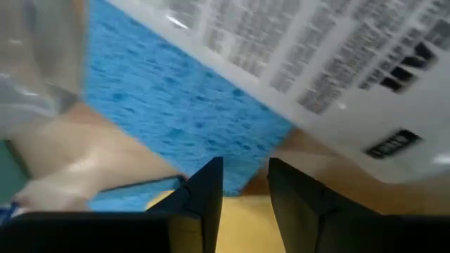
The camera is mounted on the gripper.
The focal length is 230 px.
If this photo were mirrored top-to-bottom, would the small white labelled bottle at (x=337, y=70) appear on the left or right of the blue sponge at (x=176, y=105)?
(a) right
(b) left
a
With two side-by-side cameras at this spot, which would have the smaller pixel offset between views: the small white labelled bottle at (x=337, y=70) or the blue sponge at (x=176, y=105)?
(a) the small white labelled bottle
(b) the blue sponge
b
If the blue sponge at (x=176, y=105) were spun around to face directly away from the small white labelled bottle at (x=337, y=70), which side of the picture would it be facing, left or right?
(a) right
(b) left
b
